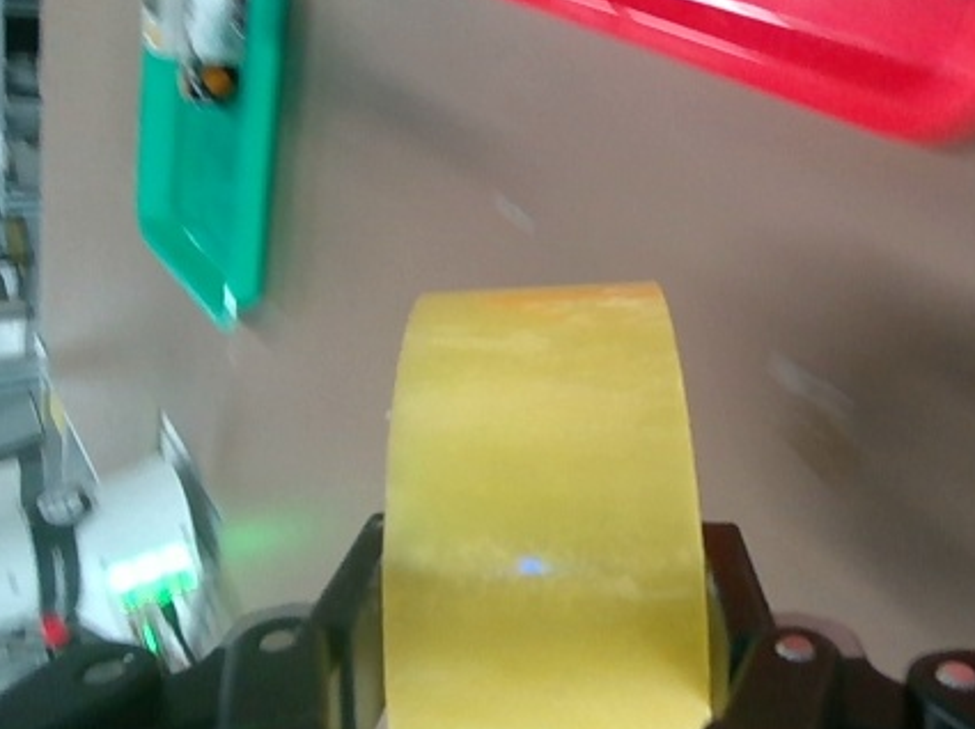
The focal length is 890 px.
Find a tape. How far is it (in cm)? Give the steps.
Location: (540, 571)
Edges: (386, 547), (700, 536)
Apparent span = √((700 - 386)² + (547 - 536)²) = 314 px
True span ≈ 4.6 cm
Distance from the camera = focal length × true span / apparent span = 890 × 4.6 / 314 = 13.0 cm
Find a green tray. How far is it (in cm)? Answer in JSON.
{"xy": [205, 177], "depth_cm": 83.4}
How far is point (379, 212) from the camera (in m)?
0.61
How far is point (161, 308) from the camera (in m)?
0.98
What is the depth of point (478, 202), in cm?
52.7
